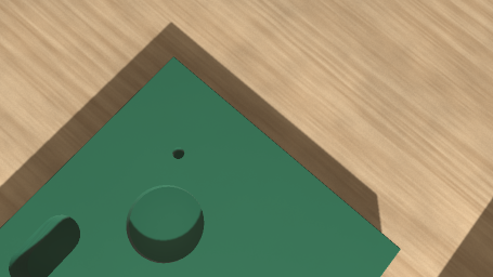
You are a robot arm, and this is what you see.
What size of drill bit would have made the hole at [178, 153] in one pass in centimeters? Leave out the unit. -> 0.6
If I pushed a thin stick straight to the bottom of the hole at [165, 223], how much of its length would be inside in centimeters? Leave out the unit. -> 0.7
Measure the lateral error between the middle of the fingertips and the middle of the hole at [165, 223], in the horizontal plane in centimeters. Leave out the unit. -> 3.8
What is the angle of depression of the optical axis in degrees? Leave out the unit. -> 74
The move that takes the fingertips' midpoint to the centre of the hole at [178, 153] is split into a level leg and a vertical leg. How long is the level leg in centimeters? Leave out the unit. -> 7.5
